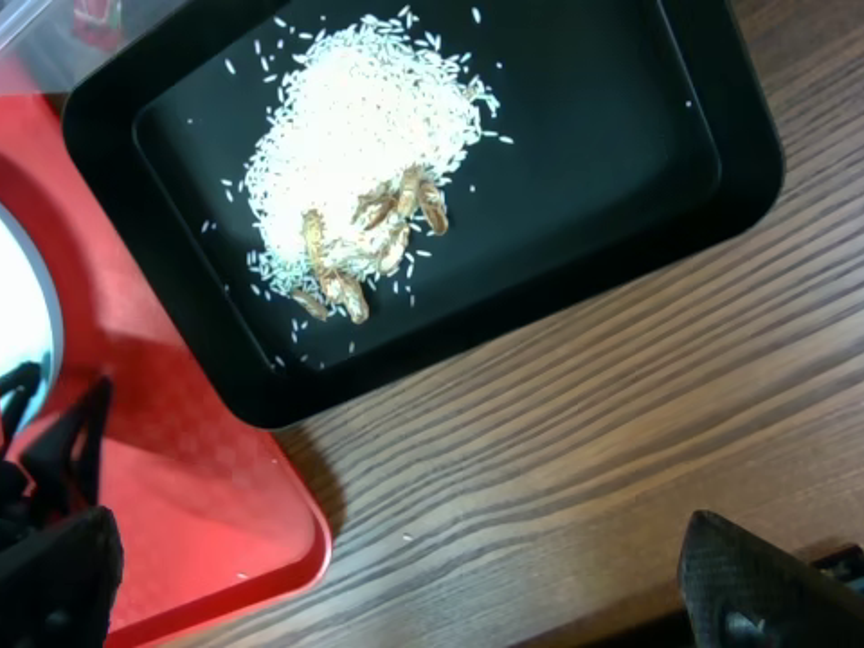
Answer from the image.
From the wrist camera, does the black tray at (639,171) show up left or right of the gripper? right
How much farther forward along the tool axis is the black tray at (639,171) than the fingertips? 198mm
